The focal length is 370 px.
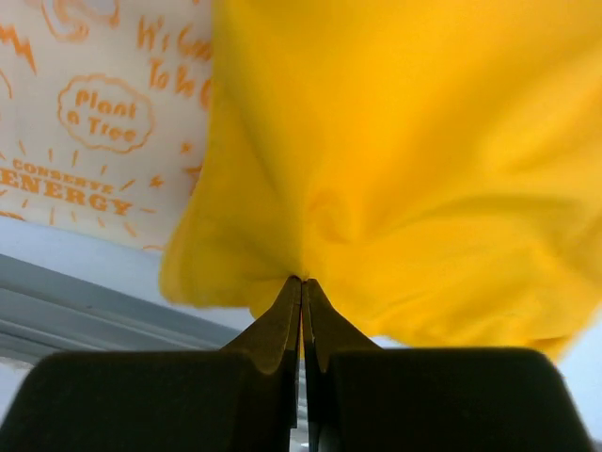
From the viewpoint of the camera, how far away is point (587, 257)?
8.05 inches

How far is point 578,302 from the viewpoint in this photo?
0.213m

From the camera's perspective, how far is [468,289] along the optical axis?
217 mm

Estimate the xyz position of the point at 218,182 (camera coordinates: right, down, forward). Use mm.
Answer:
(-46, -25, 191)

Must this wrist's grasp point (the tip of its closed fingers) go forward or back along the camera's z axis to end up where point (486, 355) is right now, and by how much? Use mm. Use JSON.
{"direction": "back", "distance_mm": 115}

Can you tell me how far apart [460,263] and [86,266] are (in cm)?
22.6

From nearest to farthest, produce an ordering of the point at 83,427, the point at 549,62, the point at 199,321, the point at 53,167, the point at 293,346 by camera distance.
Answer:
the point at 83,427
the point at 293,346
the point at 549,62
the point at 53,167
the point at 199,321

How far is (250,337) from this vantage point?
86 millimetres

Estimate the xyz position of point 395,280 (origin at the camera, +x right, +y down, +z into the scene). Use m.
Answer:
(0.050, 0.028, 0.212)

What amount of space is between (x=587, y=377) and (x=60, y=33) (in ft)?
1.259

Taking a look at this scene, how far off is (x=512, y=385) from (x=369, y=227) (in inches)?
6.68

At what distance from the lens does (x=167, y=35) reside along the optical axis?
0.173 m

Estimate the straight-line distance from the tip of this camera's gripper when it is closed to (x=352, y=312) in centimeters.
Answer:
8.1

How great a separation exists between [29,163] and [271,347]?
19.6cm

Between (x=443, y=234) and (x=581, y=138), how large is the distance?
79 mm

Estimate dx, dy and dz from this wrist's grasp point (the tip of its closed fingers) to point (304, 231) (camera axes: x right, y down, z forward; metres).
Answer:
(0.001, -0.021, 0.039)

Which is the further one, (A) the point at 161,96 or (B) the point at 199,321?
(B) the point at 199,321

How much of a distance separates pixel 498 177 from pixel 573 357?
162 millimetres

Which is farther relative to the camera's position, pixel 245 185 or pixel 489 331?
pixel 489 331

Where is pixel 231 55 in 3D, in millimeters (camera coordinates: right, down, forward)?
(-35, -80, 168)

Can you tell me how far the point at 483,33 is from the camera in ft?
0.541

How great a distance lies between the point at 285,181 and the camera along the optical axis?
183 millimetres

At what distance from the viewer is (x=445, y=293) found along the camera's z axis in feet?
0.715

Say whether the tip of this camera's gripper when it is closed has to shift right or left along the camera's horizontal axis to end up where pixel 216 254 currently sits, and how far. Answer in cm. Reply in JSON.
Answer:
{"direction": "left", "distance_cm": 4.5}

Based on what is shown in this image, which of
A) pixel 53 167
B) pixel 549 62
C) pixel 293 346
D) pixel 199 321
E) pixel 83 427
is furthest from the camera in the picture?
pixel 199 321

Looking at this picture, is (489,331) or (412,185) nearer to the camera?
(412,185)

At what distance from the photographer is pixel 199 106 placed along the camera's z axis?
0.186 metres
